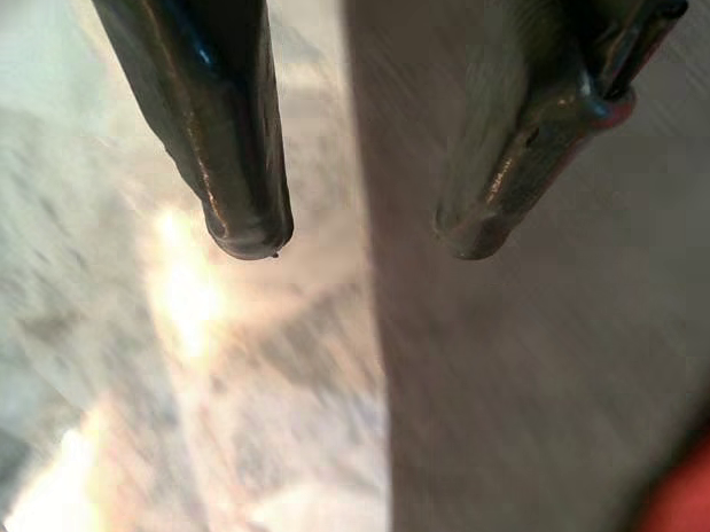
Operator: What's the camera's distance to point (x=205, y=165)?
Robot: 6 cm
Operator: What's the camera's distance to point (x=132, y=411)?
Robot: 104 cm
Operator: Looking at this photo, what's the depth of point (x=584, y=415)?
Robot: 23 cm
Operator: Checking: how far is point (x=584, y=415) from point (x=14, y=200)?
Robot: 98 cm
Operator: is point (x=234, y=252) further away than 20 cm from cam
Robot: No
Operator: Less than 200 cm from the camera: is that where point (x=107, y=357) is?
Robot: Yes
